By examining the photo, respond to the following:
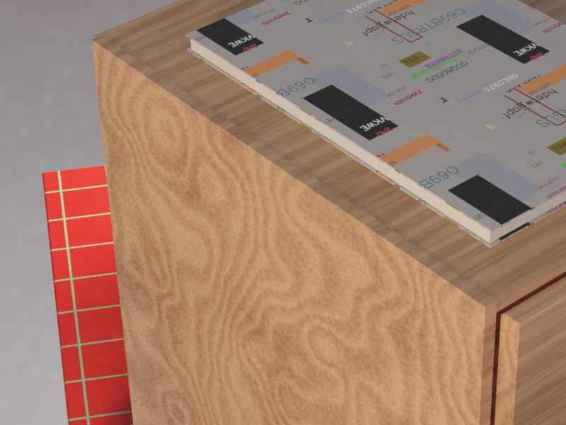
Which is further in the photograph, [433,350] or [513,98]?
[513,98]

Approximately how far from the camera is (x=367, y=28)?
975 mm

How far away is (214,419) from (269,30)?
247mm

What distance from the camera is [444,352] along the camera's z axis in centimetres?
83.5

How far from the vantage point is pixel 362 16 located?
98.6 cm

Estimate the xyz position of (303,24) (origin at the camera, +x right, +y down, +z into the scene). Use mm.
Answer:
(11, -105, 981)

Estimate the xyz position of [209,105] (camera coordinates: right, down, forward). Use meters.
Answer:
(-0.040, -0.057, 0.936)

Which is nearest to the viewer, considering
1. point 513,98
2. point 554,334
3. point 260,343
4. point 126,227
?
point 554,334

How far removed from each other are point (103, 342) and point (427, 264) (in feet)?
3.350

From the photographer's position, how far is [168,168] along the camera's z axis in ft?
3.226

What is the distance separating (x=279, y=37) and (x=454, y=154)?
0.147m

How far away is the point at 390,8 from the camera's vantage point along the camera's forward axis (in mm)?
993

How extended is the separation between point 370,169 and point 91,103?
298.4cm

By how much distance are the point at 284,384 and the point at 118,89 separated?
191 mm

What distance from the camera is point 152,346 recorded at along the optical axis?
1.096 meters

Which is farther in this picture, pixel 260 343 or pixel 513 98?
pixel 260 343

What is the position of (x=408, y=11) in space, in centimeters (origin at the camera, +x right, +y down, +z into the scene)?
(7.1, -11.3, 98.9)

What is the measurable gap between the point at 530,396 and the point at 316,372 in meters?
0.148

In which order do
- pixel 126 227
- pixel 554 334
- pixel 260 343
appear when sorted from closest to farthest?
pixel 554 334
pixel 260 343
pixel 126 227

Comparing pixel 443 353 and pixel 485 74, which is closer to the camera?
pixel 443 353

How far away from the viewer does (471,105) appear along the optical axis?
0.909 m

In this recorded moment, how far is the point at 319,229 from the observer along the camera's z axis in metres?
0.880

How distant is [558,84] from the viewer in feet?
3.029
